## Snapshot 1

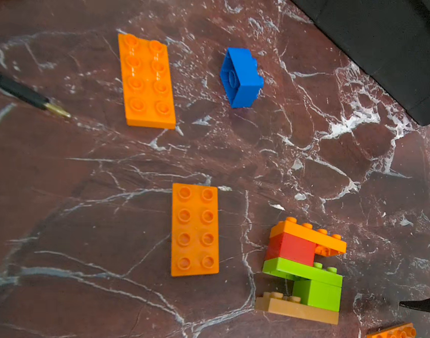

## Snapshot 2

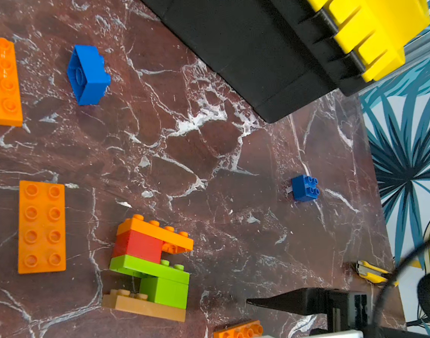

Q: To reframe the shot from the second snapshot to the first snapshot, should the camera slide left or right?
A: left
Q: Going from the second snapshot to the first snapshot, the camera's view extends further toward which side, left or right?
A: left
